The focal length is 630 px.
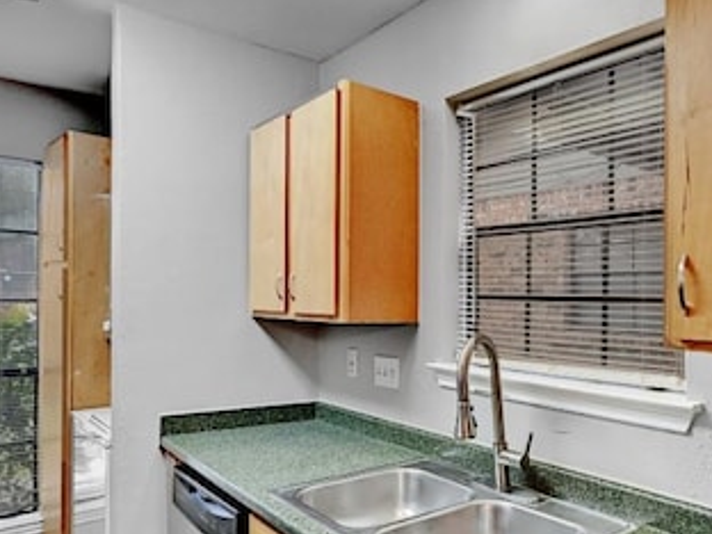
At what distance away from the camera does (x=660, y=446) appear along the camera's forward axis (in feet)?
4.37

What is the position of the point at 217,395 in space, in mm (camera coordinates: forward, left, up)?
(2618, 514, -518)

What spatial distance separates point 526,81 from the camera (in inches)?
72.6

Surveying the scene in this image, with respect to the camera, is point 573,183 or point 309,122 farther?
point 309,122

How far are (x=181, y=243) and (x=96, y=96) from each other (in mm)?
1461

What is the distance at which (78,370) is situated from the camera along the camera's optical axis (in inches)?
116

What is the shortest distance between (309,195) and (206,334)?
771mm

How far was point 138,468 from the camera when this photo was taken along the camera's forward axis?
7.99 feet

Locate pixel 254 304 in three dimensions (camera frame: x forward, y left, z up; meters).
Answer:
(2.63, 0.37, -0.16)

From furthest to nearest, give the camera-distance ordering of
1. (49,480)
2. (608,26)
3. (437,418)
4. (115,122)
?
(49,480) > (115,122) > (437,418) > (608,26)

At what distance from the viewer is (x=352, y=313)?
206 cm

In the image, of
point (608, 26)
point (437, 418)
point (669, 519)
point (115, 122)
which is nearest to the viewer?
point (669, 519)

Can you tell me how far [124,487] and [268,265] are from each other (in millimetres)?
934

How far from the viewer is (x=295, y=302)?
2317 mm

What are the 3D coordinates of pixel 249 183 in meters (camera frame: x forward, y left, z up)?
(2.70, 0.39, 0.32)

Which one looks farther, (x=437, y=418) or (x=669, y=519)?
(x=437, y=418)

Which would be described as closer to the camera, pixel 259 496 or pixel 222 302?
pixel 259 496

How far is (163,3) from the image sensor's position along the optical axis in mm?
2490

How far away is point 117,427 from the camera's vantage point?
2.43 metres

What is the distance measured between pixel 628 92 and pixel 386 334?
1232mm

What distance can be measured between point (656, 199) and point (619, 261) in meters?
0.19

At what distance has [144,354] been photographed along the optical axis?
2.50 m

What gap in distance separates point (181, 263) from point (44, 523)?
168cm
